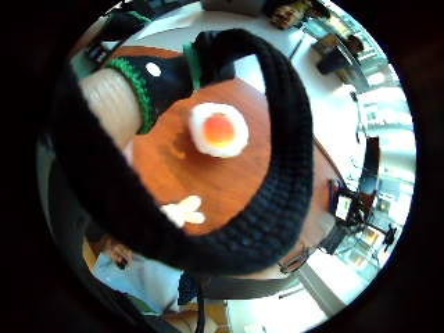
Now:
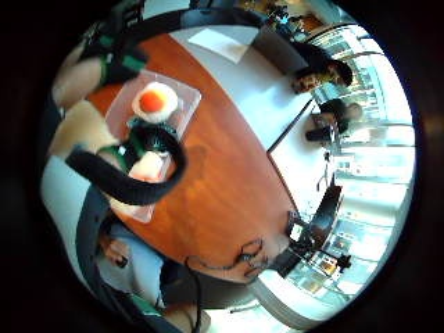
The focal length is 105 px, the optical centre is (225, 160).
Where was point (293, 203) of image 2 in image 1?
[333, 167]
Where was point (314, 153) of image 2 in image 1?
[336, 90]
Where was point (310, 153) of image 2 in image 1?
[332, 91]
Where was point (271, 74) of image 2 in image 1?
[239, 20]
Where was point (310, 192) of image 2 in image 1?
[349, 144]
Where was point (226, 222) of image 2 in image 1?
[229, 212]
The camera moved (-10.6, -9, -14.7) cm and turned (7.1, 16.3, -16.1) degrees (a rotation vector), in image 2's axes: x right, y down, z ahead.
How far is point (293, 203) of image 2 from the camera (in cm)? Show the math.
Match in image 1: (333, 167)
Lens distortion: too large to triangulate
Depth by eye ≈ 52.3 cm
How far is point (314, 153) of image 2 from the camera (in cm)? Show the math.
Match in image 1: (336, 90)
Lens distortion: too large to triangulate
Depth by eye ≈ 57.4 cm
